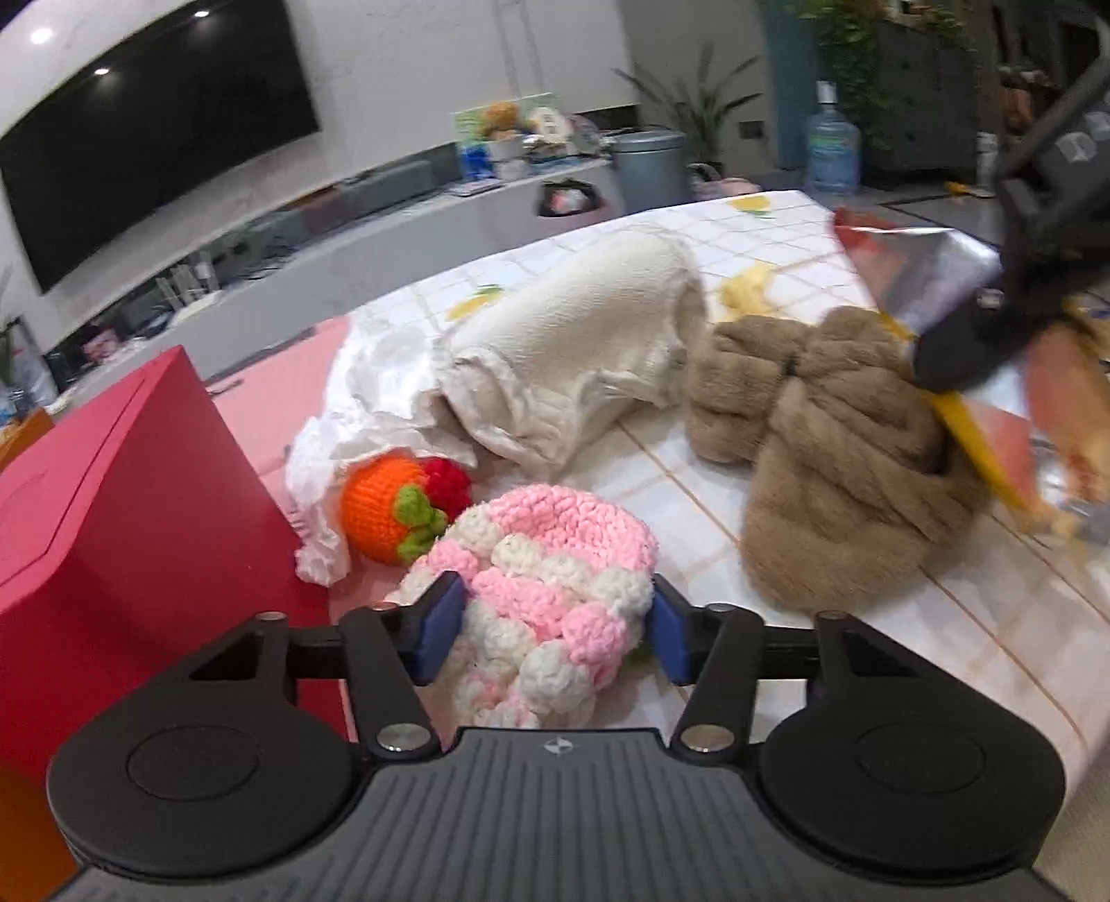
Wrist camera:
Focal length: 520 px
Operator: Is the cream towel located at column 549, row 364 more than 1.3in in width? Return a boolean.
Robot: true
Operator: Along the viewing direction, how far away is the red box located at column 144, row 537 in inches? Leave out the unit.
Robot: 3.5
